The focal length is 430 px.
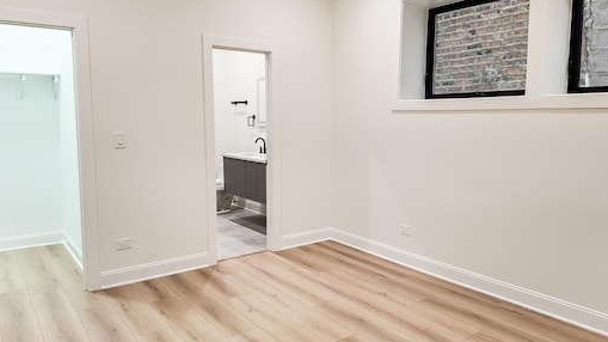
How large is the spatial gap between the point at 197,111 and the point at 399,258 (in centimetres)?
222

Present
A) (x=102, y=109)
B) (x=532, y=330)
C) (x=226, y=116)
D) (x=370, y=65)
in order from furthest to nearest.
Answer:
1. (x=226, y=116)
2. (x=370, y=65)
3. (x=102, y=109)
4. (x=532, y=330)

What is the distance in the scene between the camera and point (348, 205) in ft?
14.7

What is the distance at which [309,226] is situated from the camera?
4586 millimetres

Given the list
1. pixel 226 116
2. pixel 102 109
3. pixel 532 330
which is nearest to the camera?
pixel 532 330

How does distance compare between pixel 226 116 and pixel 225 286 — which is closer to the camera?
pixel 225 286

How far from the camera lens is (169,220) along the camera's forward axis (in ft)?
12.2

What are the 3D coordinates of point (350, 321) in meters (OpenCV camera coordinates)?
(0.31, 0.99, 2.90)

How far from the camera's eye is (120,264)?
11.6ft

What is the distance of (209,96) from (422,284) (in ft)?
7.76

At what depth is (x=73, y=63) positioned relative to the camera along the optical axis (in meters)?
3.29

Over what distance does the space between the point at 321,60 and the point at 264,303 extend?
8.17 feet

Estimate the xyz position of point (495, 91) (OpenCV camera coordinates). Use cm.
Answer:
(151, -63, 335)

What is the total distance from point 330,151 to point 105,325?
2622mm

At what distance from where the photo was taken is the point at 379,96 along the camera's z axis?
401 centimetres

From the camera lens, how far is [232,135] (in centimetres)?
625

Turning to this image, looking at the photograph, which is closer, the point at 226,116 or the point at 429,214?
the point at 429,214

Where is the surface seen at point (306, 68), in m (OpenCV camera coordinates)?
(0.03, -1.03, 4.35)

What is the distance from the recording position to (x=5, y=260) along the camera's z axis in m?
4.16

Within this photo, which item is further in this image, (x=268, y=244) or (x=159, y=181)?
(x=268, y=244)

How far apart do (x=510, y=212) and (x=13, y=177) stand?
4.59 meters

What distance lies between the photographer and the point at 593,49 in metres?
2.80

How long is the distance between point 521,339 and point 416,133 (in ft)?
5.76
